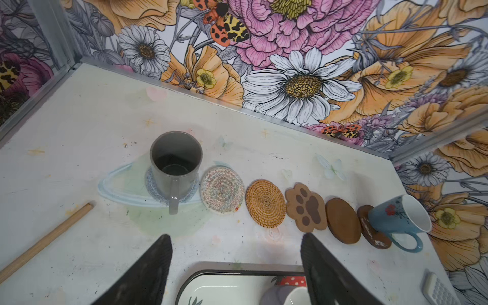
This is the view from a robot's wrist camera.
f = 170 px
Prompt: Estimate how far the wooden stick at <68, 224> sits to the left or right of the gripper tips.
Response: Left 10.6 in

Prompt: Checking alignment with the grey mug at <175, 153>: does the arm go left or right?
Response: Left

Prompt: fingertips to the wooden stick at <68, 224>, forward component along the gripper's pointing direction only?
Response: About 5.3 in

Prompt: Work out how far the grey mug at <175, 153> is from the camera's viewpoint.
Response: About 13.3 in

